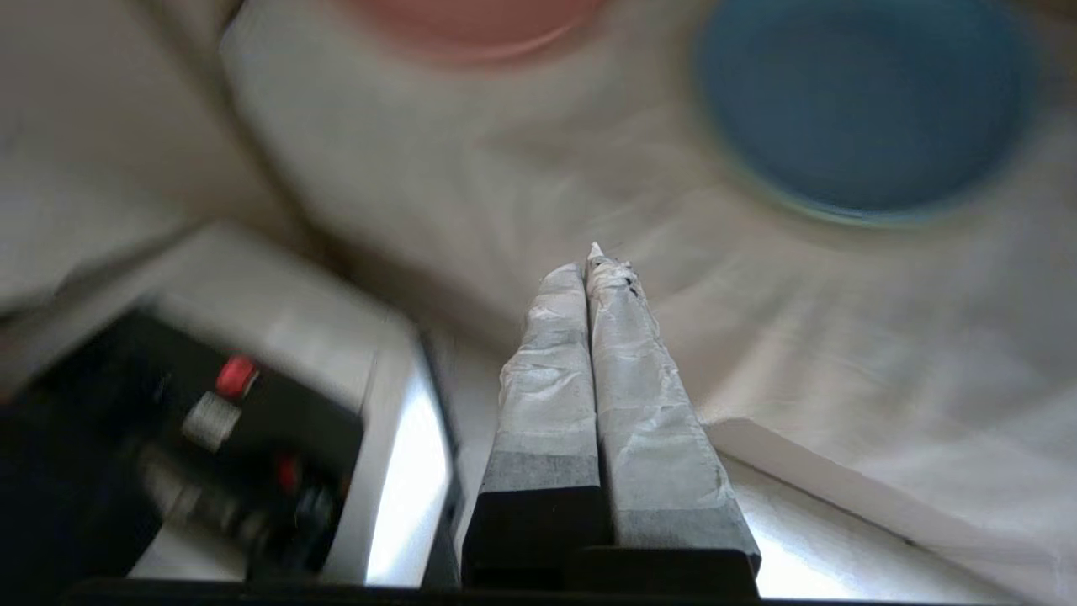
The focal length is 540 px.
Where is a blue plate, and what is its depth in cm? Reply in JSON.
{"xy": [865, 91], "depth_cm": 33.3}
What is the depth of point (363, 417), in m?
0.501
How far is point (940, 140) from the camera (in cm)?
31.3
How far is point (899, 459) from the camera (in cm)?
40.1
